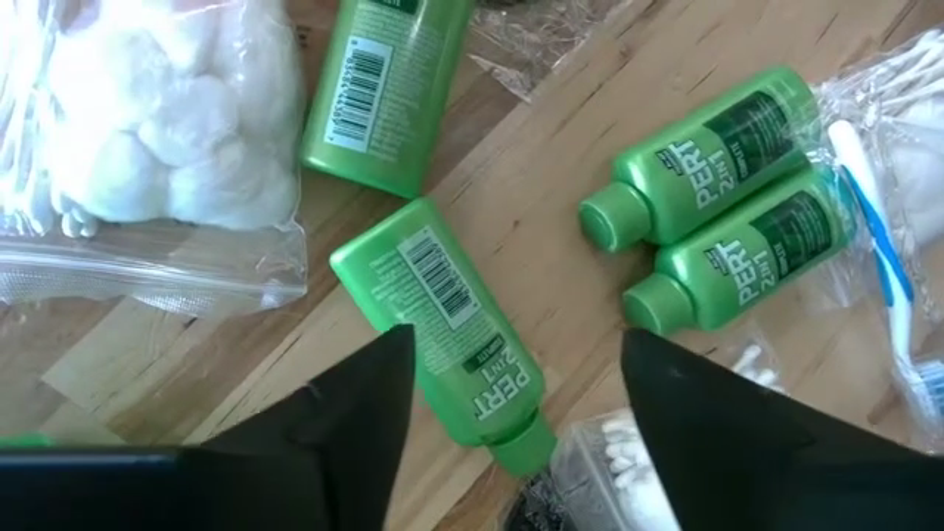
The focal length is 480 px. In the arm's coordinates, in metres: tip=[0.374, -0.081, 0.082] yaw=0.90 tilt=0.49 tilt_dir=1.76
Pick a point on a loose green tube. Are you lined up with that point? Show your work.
Loose green tube: at (440, 338)
Where the gripper would land: (462, 333)
Offset right in the image ≈ -0.007 m
Offset up in the image ≈ -0.001 m
Image right, in the arm's axes = (cos(yaw), sin(yaw)) = (cos(0.90), sin(0.90)) = (0.622, 0.783)
Image up, in the arm's axes = (-sin(yaw), cos(yaw)) = (-0.783, 0.622)
Move = offset right × image right + offset up × image up = -0.007 × (0.622, 0.783) + (-0.001) × (-0.783, 0.622) = (-0.004, -0.006) m
Target = tip + move = (0.374, -0.081) + (-0.004, -0.006) = (0.370, -0.087) m
Length of the move = √((-0.004)² + (-0.006)²) = 0.007 m
Lined up (within 0.02 m)? 0.007 < 0.02, so yes
